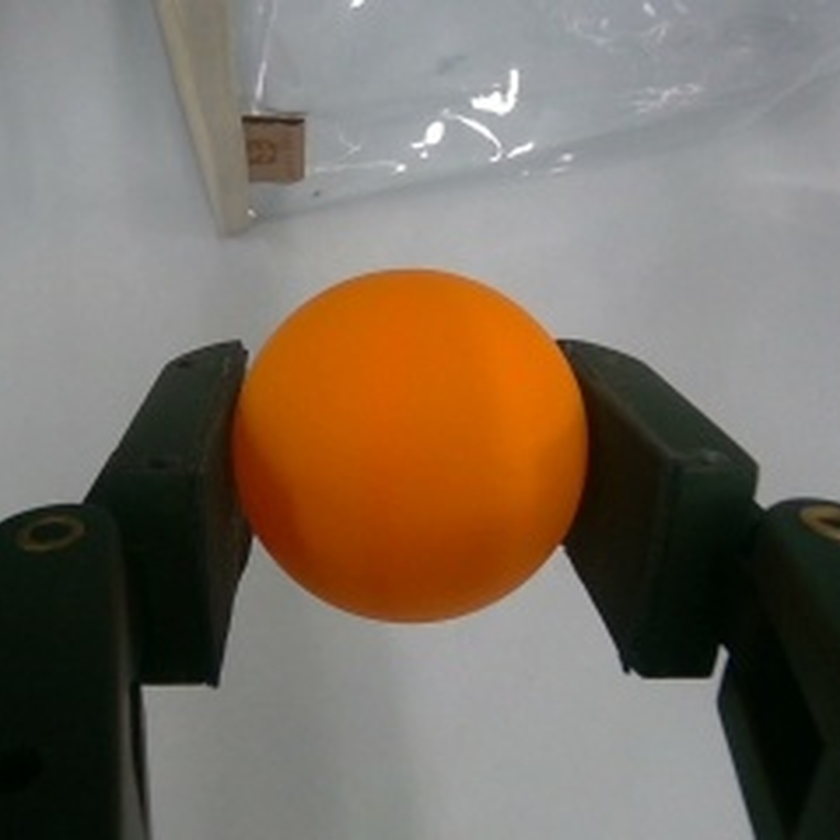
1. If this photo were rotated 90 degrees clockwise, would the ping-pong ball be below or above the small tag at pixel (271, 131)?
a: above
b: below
b: below
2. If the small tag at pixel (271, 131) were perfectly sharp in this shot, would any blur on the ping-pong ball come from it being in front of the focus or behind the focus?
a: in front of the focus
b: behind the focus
a: in front of the focus
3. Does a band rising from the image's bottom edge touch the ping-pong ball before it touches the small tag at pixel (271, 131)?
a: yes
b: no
a: yes
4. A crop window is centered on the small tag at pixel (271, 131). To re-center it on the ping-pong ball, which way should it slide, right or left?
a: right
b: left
a: right
